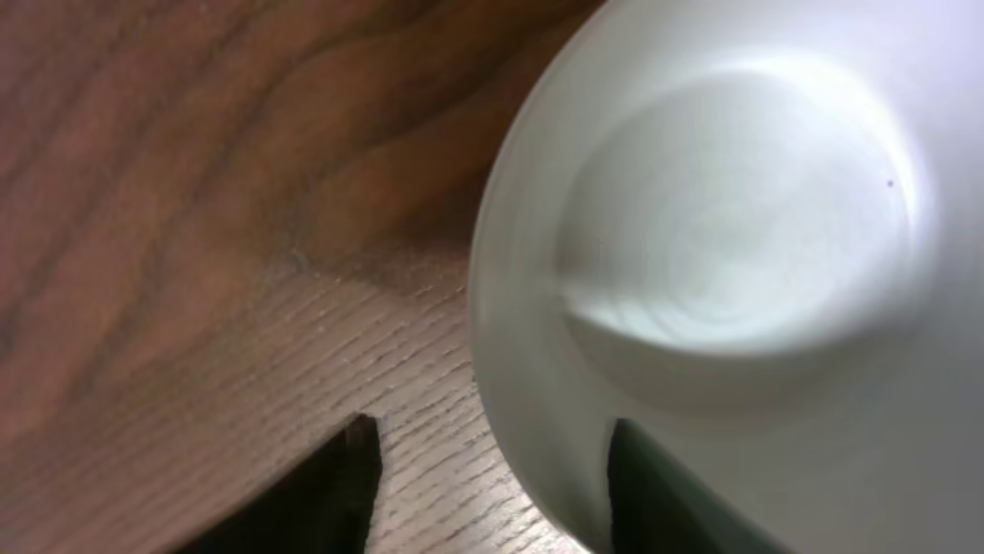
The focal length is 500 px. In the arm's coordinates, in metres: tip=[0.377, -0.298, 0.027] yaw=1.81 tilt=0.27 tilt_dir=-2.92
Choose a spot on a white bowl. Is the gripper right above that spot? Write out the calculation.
White bowl: at (723, 231)
Spot straight below the gripper: (487, 386)
Gap right in the image ≈ 0.054 m
Gap up in the image ≈ 0.041 m
Image right, in the arm's axes = (cos(yaw), sin(yaw)) = (cos(1.81), sin(1.81)) = (-0.237, 0.972)
Image up, in the arm's axes = (-sin(yaw), cos(yaw)) = (-0.972, -0.237)
Move = gap right × image right + gap up × image up = 0.054 × (-0.237, 0.972) + 0.041 × (-0.972, -0.237) = (-0.053, 0.043) m
Goal = tip + move = (0.377, -0.298) + (-0.053, 0.043) = (0.324, -0.255) m
Length of the move = √((-0.053)² + 0.043²) = 0.068 m
Lined up (within 0.02 m)? 0.068 ≥ 0.02, so no
